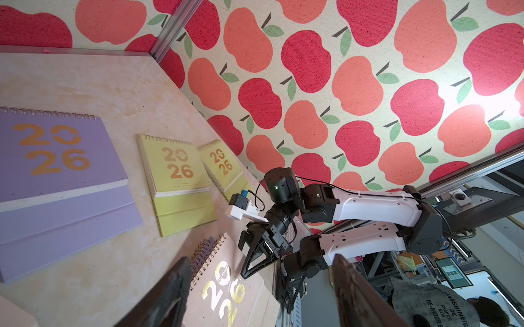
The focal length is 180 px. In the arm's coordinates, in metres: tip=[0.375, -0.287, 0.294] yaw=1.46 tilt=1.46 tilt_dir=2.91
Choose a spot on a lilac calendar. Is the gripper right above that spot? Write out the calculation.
Lilac calendar: pixel (59, 158)
Spot straight below the gripper: below the picture
Gap right in the picture ≈ -0.157 m
Gap up in the picture ≈ 0.176 m
Picture right, in the arm's axes = (cos(yaw), sin(yaw)) = (cos(1.46), sin(1.46)) = (0.111, 0.994)
Picture up, in the arm's axes = (-sin(yaw), cos(yaw)) = (-0.994, 0.111)
Move = gap right · picture right + gap up · picture up = -0.157 · (0.111, 0.994) + 0.176 · (-0.994, 0.111) = (-0.192, -0.137) m
New position = tip + move = (0.375, -0.287) + (-0.192, -0.137) = (0.183, -0.424) m
Length of the move = √((-0.192)² + (-0.137)²) = 0.236 m
Lined up (within 0.02 m)? 0.236 ≥ 0.02, so no
